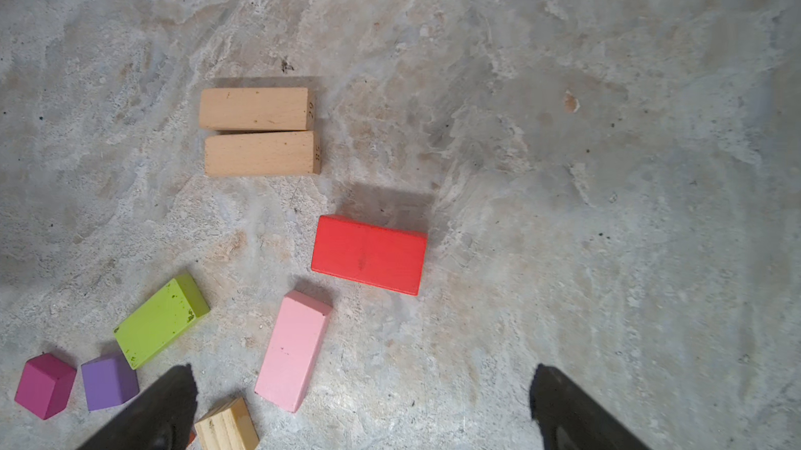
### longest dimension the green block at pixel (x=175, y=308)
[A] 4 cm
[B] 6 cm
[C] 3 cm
[B] 6 cm

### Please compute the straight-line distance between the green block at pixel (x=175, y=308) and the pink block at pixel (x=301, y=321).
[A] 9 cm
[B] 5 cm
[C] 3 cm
[A] 9 cm

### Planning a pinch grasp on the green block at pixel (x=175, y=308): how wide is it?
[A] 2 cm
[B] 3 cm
[B] 3 cm

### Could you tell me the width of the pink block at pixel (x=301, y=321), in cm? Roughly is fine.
3 cm.

